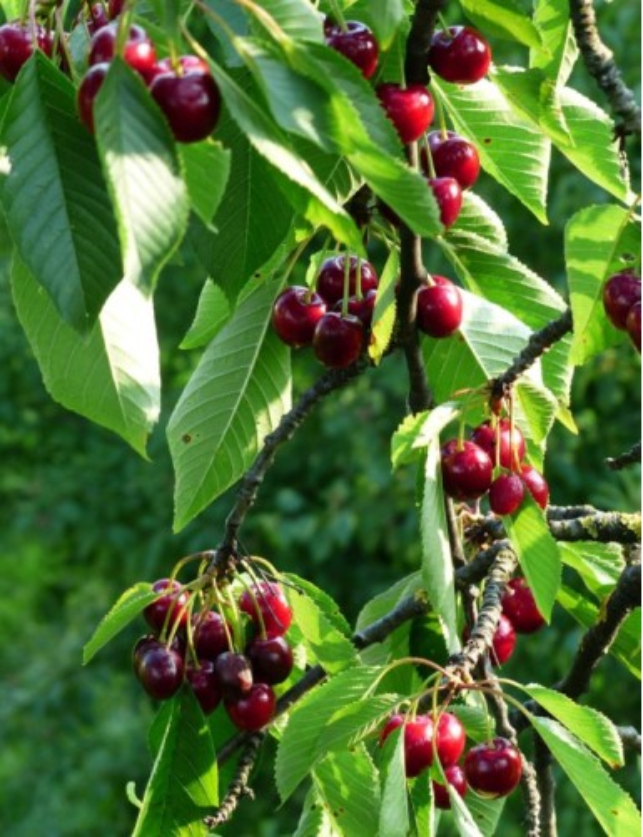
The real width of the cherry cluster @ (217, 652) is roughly 6.4 cm.
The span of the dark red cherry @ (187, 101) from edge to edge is 2.3 cm.
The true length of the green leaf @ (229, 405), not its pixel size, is 10.9 cm.
